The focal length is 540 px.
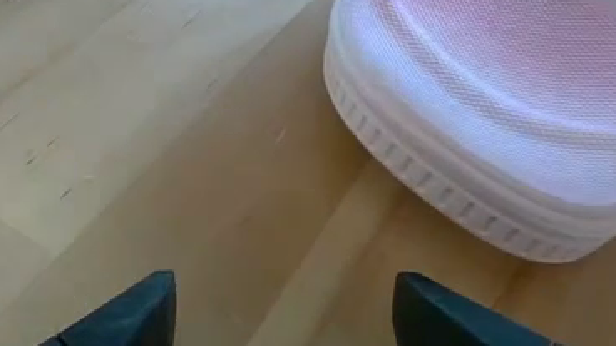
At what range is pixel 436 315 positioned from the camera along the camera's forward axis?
0.293 feet

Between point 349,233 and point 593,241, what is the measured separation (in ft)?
0.181

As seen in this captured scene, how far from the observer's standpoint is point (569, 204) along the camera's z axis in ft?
0.421

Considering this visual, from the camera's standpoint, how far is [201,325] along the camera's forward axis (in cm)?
11.6

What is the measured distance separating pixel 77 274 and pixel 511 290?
0.103 metres

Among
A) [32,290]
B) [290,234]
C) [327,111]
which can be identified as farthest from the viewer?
[327,111]

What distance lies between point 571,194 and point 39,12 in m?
0.162

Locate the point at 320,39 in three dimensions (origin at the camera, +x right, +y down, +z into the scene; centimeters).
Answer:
(0.3, -4.4, 18.4)

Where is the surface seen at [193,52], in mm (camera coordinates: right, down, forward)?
(-36, -38, 170)

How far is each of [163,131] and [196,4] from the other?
59 mm

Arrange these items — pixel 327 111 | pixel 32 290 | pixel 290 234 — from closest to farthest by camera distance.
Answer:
1. pixel 32 290
2. pixel 290 234
3. pixel 327 111

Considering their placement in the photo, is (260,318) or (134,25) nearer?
(260,318)

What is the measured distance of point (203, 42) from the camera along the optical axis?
6.82 inches

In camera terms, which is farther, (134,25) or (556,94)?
(134,25)

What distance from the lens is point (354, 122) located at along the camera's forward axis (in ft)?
0.488

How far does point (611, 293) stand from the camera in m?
0.142

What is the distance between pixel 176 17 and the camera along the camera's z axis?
0.588 ft

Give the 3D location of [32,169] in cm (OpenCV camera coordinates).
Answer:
(-7.1, -0.1, 13.2)

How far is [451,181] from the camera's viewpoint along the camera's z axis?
133mm

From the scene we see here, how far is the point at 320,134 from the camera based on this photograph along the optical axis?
15.7 centimetres

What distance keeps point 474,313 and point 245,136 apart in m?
0.084

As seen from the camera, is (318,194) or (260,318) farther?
(318,194)
